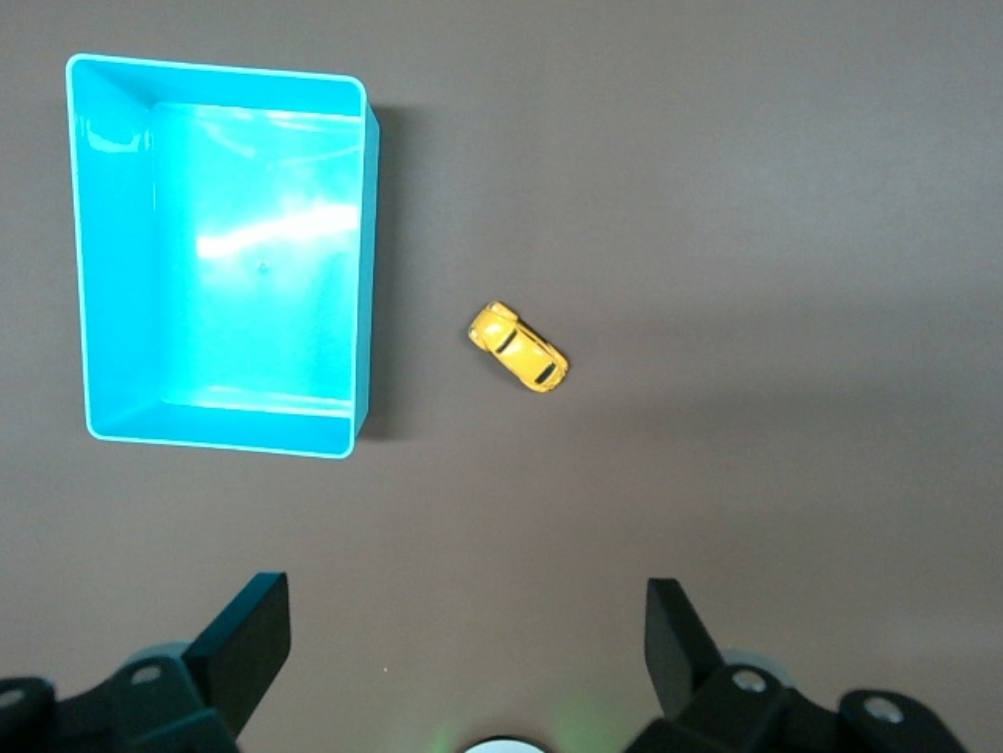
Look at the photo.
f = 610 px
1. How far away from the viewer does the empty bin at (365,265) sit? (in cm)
55.8 cm
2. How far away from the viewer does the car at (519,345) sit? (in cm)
59.4 cm
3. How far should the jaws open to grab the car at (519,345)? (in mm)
43 mm
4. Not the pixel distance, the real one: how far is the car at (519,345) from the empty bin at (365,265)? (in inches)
6.4 in
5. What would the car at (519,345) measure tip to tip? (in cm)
10.5 cm
